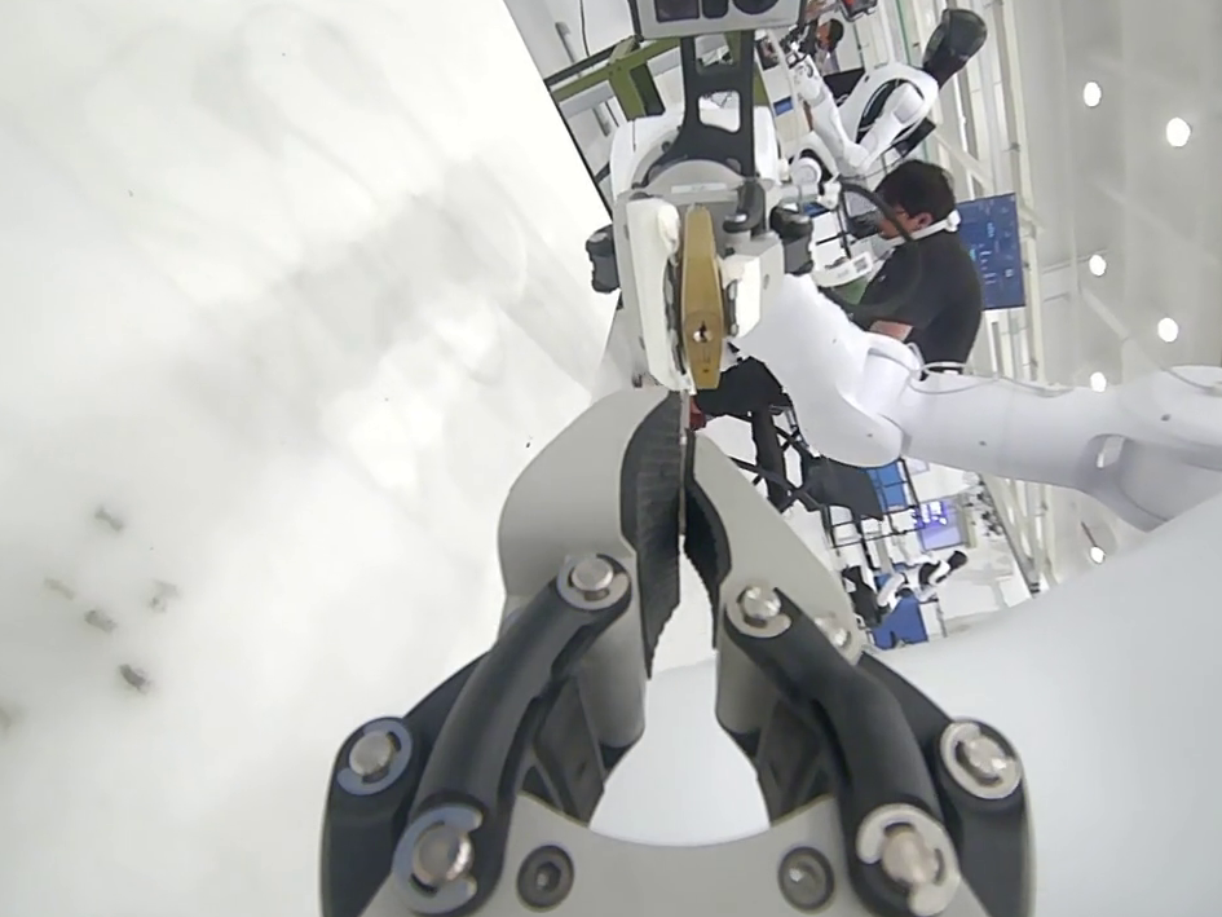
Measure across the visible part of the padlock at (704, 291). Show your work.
Real span ≈ 5.4 cm
Edges: (704, 207), (704, 389)
Span in the image = 389 − 207 = 182 px
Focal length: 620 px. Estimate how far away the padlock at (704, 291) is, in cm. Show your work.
Depth = focal length × real span / span in the image = 620 × 5.4 / 182 = 18.4 cm
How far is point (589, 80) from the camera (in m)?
1.628
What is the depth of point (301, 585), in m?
0.225
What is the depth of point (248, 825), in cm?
18.4
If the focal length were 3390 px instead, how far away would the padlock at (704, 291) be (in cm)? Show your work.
Depth = focal length × real span / span in the image = 3390 × 5.4 / 182 = 100.6 cm
